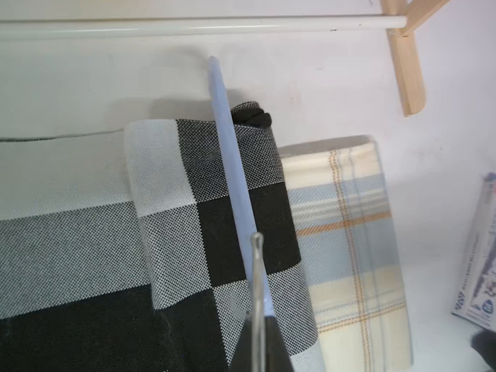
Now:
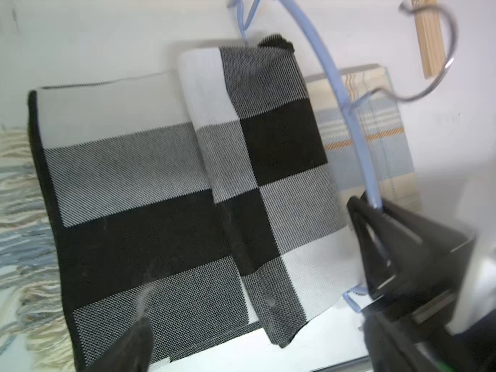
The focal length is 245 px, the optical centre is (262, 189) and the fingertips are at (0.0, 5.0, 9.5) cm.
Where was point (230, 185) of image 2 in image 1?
[176, 287]
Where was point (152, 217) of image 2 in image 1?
[74, 318]
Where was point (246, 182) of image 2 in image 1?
[197, 282]
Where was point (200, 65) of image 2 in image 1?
[151, 139]
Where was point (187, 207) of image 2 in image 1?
[121, 306]
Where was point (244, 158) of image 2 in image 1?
[197, 251]
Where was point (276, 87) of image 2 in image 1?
[245, 167]
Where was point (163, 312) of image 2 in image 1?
out of view
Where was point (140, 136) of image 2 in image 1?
[69, 215]
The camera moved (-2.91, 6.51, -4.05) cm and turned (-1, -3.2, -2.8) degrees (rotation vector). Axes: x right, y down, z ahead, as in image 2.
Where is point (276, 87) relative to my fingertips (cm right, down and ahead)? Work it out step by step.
In image 1: (245, 167)
Lens distortion: small, but non-square pixels can throw off triangulation
Depth by eye ≈ 28.6 cm
Right of the camera ≈ 1.7 cm
Down from the camera ≈ -11.1 cm
Offset = (right, down, depth) − fingertips = (1.7, -11.1, 28.6) − (0.0, 5.0, 9.5) = (1.7, -16.1, 19.1) cm
Would the fingertips close on that exact spot? no
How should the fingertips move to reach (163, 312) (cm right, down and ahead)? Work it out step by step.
In image 1: out of view, so can't triangulate
Depth by eye ≈ 26.0 cm
Right of the camera ≈ -10.5 cm
Down from the camera ≈ 12.2 cm
Offset = (right, down, depth) − fingertips = (-10.5, 12.2, 26.0) − (0.0, 5.0, 9.5) = (-10.5, 7.2, 16.5) cm
Would the fingertips close on that exact spot? no
